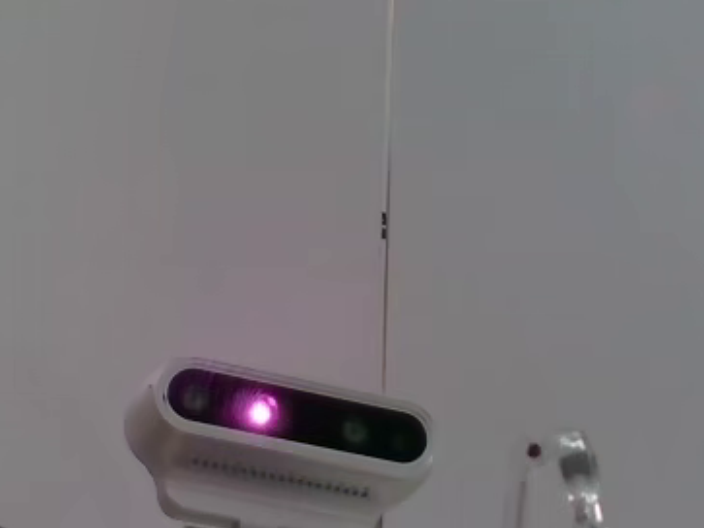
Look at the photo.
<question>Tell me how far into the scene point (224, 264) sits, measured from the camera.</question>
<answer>69.8 cm.</answer>
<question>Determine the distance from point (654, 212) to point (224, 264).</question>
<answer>25.7 cm.</answer>
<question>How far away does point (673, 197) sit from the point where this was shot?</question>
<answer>70.5 cm.</answer>
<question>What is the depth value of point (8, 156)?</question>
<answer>69.4 cm.</answer>
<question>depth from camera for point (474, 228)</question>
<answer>70.1 cm.</answer>
